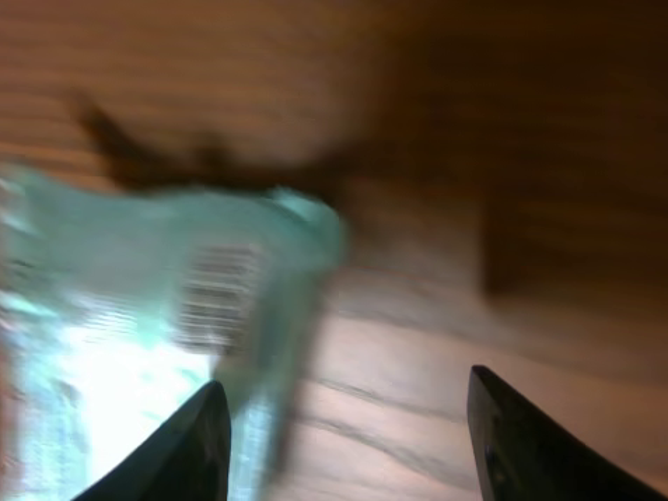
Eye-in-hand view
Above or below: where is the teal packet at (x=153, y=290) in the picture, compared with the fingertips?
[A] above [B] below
[A] above
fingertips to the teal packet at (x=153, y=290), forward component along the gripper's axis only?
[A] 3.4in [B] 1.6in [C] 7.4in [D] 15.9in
[B] 1.6in
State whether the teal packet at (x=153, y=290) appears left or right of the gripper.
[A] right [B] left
[B] left
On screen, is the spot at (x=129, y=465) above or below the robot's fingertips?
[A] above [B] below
[B] below
